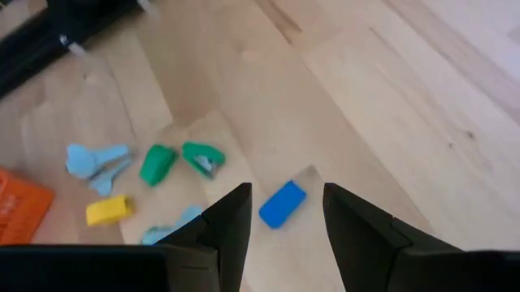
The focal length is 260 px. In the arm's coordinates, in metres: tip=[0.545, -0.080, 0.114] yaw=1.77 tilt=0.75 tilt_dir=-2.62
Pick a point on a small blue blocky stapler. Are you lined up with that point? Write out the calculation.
Small blue blocky stapler: pixel (283, 203)
Where the gripper would land if lowered straight down: (315, 219)
Offset right in the picture ≈ -0.022 m
Offset up in the picture ≈ 0.009 m
Picture right, in the arm's axes = (cos(yaw), sin(yaw)) = (cos(1.77), sin(1.77)) = (-0.198, 0.980)
Picture up, in the arm's axes = (-sin(yaw), cos(yaw)) = (-0.980, -0.198)
Move = offset right × picture right + offset up × picture up = -0.022 × (-0.198, 0.980) + 0.009 × (-0.980, -0.198) = (-0.004, -0.023) m
New position = tip + move = (0.545, -0.080) + (-0.004, -0.023) = (0.541, -0.103) m
Distance to move = √((-0.004)² + (-0.023)²) = 0.023 m
Lined up (within 0.02 m)? 0.023 ≥ 0.02, so no
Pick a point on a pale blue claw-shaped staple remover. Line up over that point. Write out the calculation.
Pale blue claw-shaped staple remover: pixel (92, 159)
Where the gripper would land if lowered straight down: (315, 219)
Offset right in the picture ≈ -0.193 m
Offset up in the picture ≈ 0.053 m
Picture right, in the arm's axes = (cos(yaw), sin(yaw)) = (cos(1.77), sin(1.77)) = (-0.198, 0.980)
Picture up, in the arm's axes = (-sin(yaw), cos(yaw)) = (-0.980, -0.198)
Move = offset right × picture right + offset up × picture up = -0.193 × (-0.198, 0.980) + 0.053 × (-0.980, -0.198) = (-0.014, -0.200) m
New position = tip + move = (0.545, -0.080) + (-0.014, -0.200) = (0.531, -0.280) m
Distance to move = √((-0.014)² + (-0.200)²) = 0.200 m
Lined up already (within 0.02 m)? 0.200 ≥ 0.02, so no
